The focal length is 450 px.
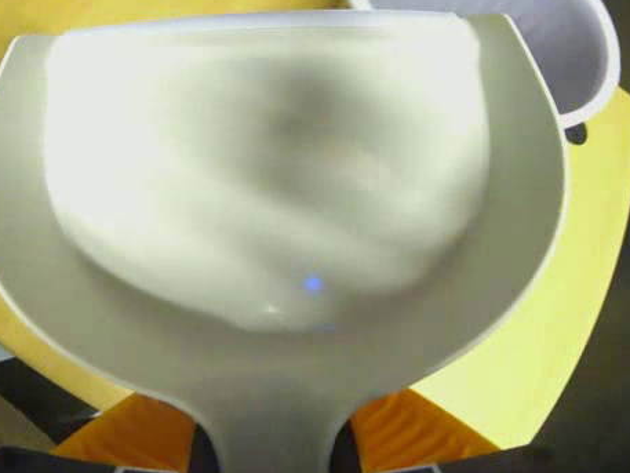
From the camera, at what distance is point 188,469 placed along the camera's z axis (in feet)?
0.284

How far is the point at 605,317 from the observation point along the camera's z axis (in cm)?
43.9

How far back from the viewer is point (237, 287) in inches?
6.24

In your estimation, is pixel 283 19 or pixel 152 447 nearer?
pixel 152 447

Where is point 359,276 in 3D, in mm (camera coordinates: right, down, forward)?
(16, 17, 160)

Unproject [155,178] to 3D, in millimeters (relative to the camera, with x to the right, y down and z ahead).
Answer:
(-61, -24, 159)

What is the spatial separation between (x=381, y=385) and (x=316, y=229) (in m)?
0.070

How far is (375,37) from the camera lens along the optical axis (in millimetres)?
157

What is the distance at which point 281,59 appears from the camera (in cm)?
15.7

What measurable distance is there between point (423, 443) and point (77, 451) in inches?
3.31

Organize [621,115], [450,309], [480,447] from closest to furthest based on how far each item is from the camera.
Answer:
[480,447] < [450,309] < [621,115]

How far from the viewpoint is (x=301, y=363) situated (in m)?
0.136

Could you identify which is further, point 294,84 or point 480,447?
point 294,84

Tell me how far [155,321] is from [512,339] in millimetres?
402

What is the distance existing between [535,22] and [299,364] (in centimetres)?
33.7

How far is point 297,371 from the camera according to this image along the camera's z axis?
0.131 meters

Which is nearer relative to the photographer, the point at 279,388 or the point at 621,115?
the point at 279,388

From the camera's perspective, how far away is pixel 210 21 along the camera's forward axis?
0.149 m

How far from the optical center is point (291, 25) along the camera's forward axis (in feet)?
0.502

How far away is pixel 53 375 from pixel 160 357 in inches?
12.81

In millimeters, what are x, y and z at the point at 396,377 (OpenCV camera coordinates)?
(24, 46, 121)

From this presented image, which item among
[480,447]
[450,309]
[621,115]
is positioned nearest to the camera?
[480,447]

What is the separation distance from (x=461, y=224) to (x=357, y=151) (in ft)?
0.166
